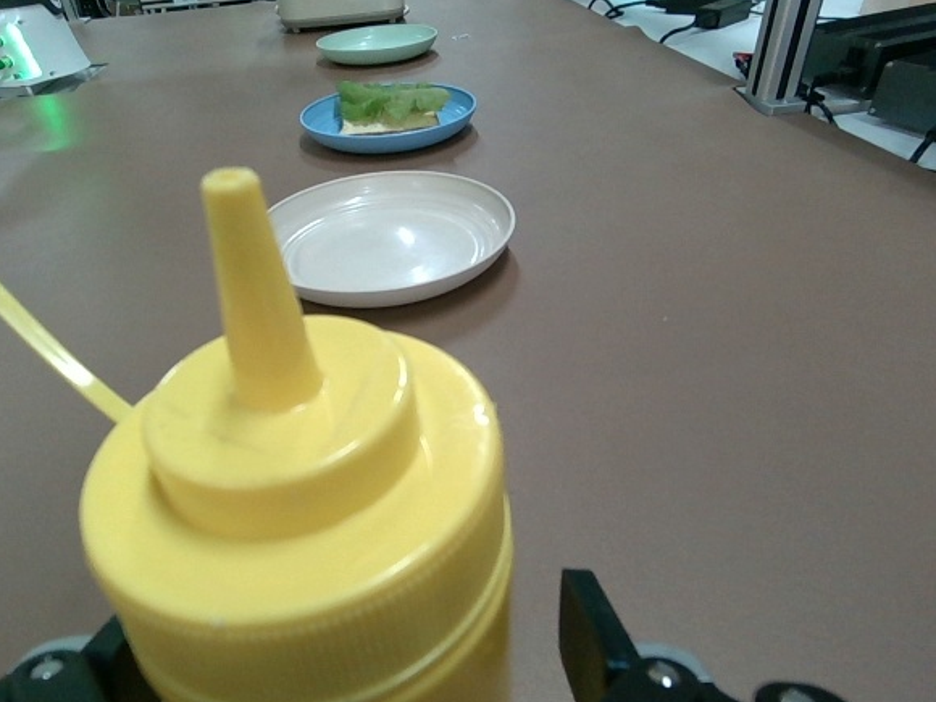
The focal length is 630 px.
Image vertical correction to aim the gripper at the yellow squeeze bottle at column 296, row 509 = up
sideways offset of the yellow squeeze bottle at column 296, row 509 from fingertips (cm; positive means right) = -0.8
